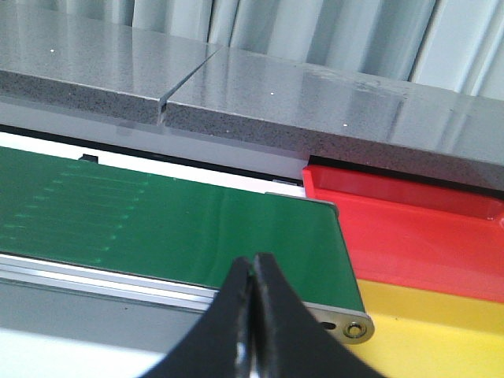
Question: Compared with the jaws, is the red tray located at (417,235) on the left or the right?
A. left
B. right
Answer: B

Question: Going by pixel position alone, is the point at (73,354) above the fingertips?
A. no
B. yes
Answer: A

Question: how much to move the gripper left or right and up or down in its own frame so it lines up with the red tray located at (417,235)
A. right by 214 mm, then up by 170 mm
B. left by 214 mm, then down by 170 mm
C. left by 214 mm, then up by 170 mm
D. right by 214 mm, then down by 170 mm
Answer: D

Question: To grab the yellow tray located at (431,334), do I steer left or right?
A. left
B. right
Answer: B

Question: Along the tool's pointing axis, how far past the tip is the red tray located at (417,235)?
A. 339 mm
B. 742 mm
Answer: A

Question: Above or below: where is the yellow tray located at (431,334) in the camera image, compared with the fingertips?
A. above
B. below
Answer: B

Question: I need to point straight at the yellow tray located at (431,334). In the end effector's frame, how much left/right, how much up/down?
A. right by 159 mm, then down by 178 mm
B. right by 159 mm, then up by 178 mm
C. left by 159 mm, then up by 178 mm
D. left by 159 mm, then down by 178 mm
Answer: A

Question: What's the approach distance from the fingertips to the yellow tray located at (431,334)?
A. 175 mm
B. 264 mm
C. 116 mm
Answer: A

